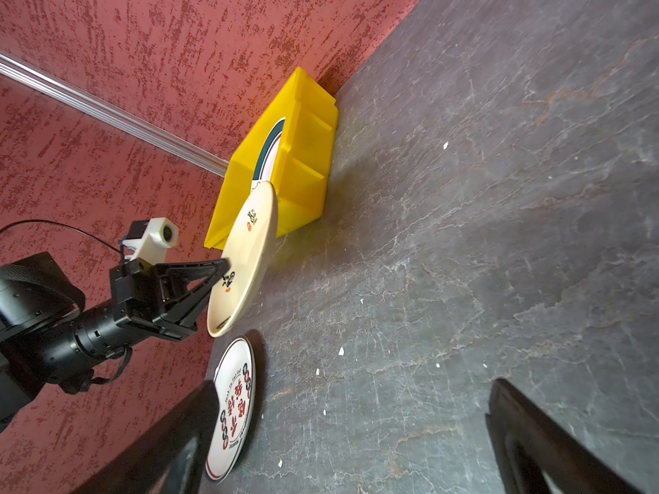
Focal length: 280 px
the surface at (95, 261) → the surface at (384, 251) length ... 682 millimetres
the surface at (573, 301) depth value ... 161 millimetres
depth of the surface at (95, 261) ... 663 millimetres
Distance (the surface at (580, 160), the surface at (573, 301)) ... 92 millimetres
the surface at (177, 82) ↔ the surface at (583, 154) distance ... 751 millimetres
